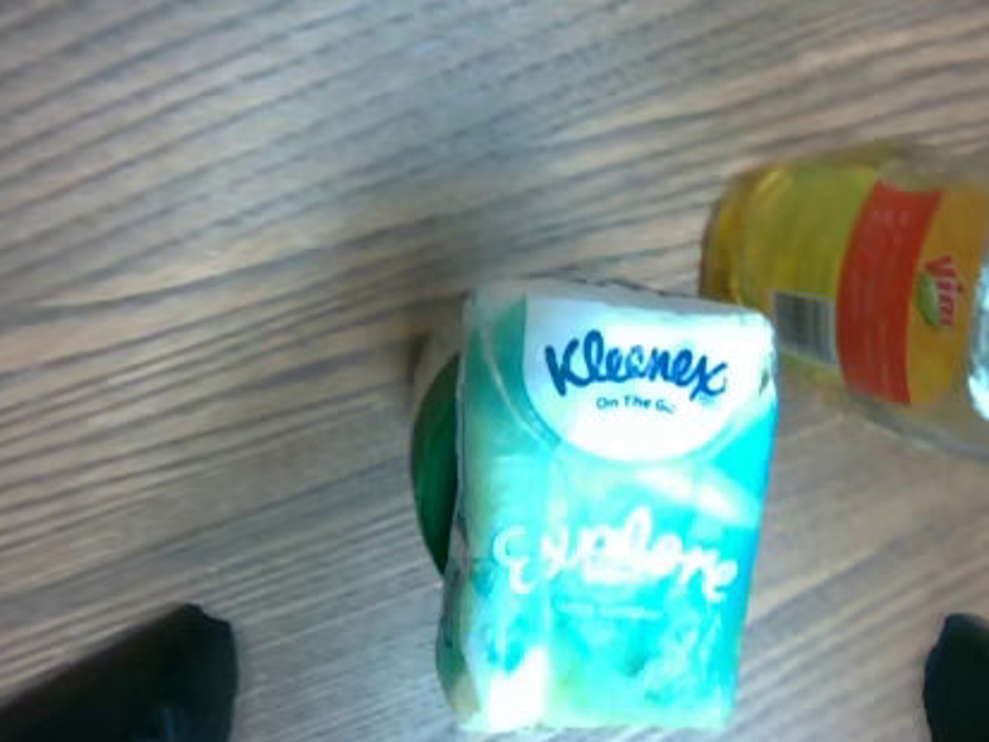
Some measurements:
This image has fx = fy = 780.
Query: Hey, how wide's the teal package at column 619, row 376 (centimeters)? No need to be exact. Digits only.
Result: 5
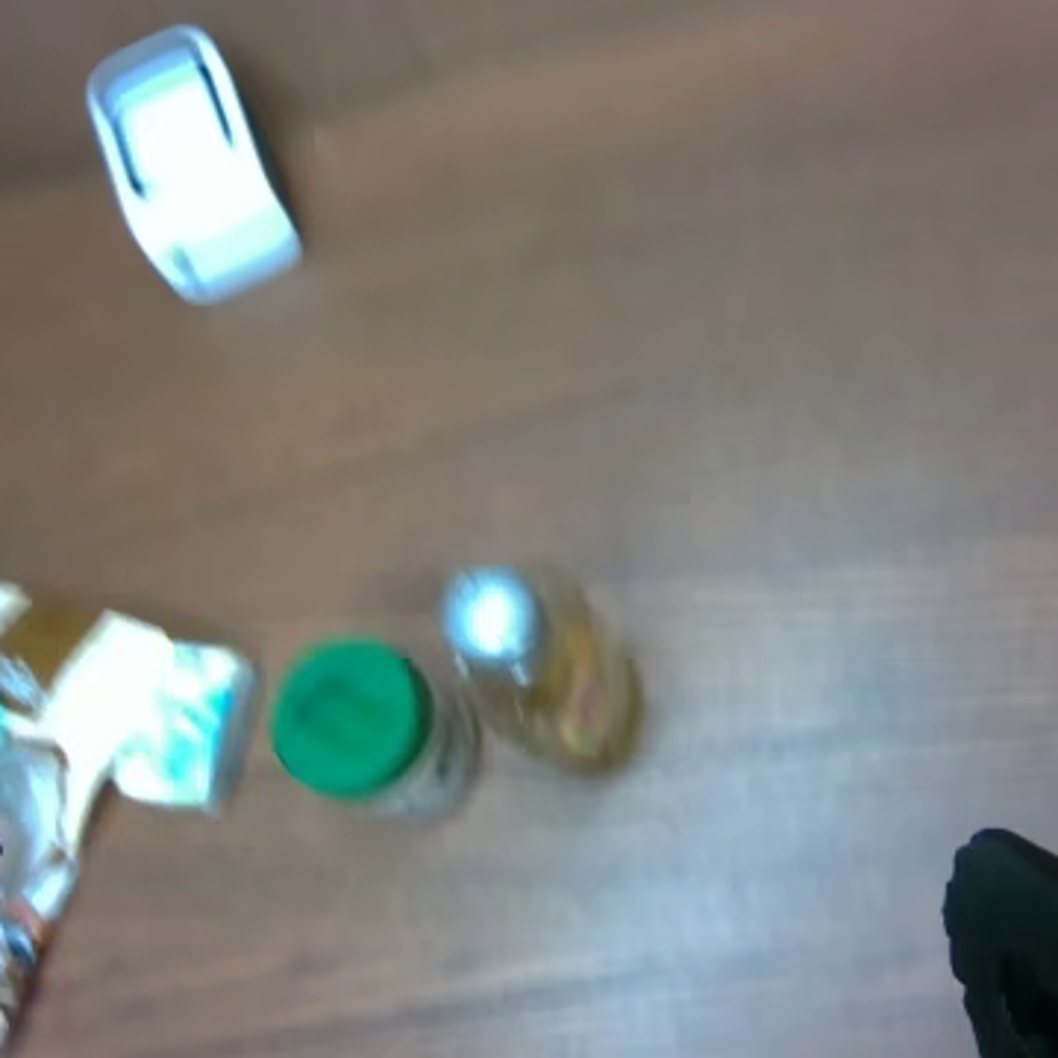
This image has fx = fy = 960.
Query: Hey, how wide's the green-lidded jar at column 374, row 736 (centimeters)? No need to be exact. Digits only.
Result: 6
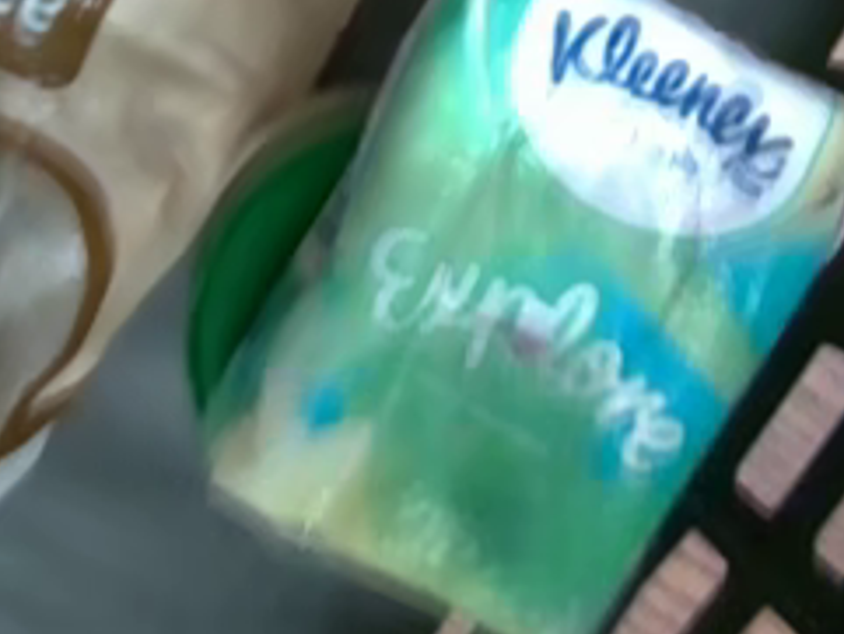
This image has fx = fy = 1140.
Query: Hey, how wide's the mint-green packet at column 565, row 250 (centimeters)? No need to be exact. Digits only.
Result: 5
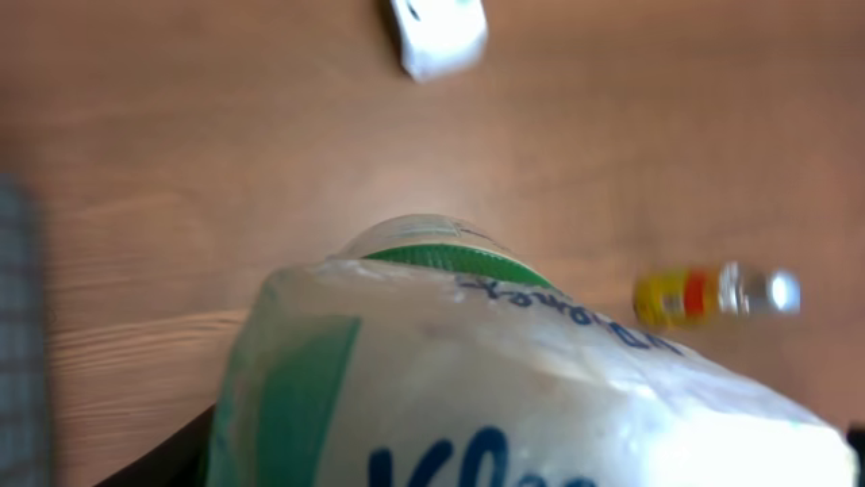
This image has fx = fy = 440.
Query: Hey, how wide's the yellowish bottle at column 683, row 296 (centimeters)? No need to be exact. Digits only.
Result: 4
